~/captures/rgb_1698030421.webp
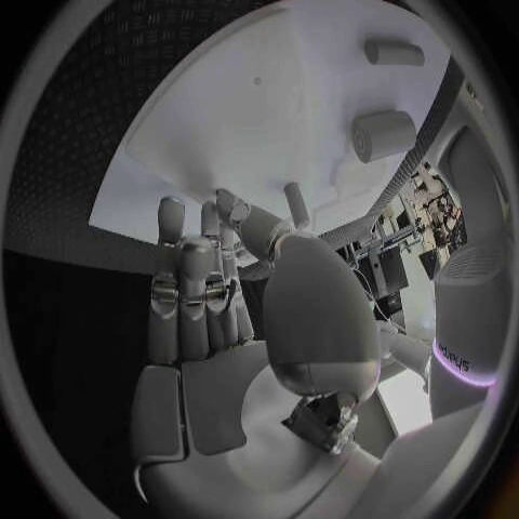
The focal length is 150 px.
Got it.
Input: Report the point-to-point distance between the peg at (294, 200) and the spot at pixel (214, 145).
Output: roughly 0.083 meters
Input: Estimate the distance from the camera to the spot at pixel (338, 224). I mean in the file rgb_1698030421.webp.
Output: roughly 0.334 meters
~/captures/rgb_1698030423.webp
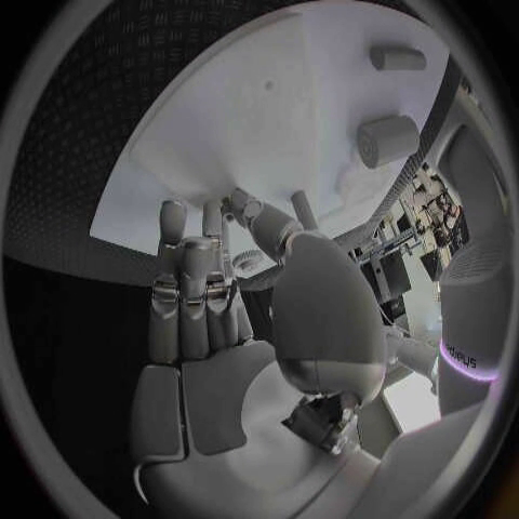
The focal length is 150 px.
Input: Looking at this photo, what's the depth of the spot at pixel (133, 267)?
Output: roughly 0.191 meters
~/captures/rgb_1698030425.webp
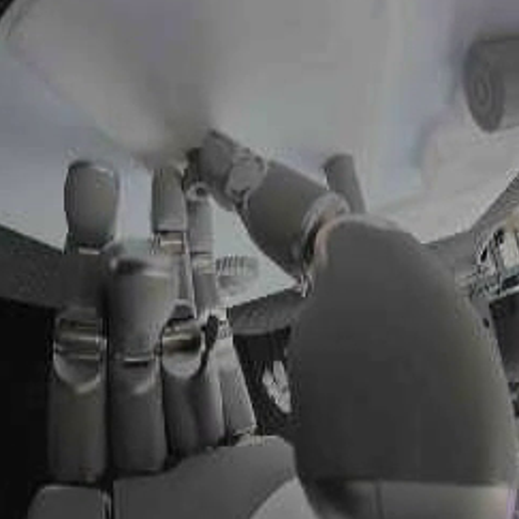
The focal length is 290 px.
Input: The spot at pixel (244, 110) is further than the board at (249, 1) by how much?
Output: roughly 0.035 meters
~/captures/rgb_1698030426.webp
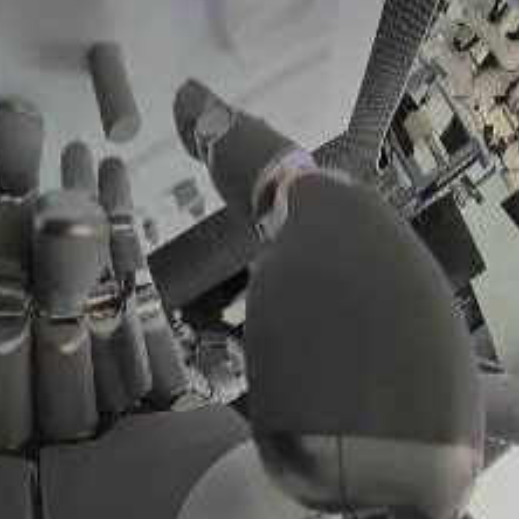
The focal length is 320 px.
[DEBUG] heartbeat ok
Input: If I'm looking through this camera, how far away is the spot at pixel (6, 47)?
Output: roughly 0.086 meters
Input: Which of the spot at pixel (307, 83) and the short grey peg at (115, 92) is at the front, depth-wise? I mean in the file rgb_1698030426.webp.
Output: the short grey peg at (115, 92)
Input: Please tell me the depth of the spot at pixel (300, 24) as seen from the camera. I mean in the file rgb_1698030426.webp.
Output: roughly 0.183 meters
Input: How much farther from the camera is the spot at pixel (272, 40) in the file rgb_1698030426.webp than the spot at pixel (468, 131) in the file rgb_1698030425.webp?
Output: 0.041 meters
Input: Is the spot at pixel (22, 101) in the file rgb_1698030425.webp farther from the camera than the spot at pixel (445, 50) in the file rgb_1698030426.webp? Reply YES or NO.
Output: NO
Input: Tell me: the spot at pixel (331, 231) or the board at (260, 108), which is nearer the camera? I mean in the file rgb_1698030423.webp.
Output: the board at (260, 108)
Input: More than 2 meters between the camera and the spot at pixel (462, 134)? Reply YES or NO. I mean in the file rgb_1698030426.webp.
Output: NO
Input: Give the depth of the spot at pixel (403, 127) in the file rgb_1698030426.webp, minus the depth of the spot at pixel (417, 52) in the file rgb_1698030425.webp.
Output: 1.163 meters
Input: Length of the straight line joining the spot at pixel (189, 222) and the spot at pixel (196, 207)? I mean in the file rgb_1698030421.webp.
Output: roughly 0.028 meters
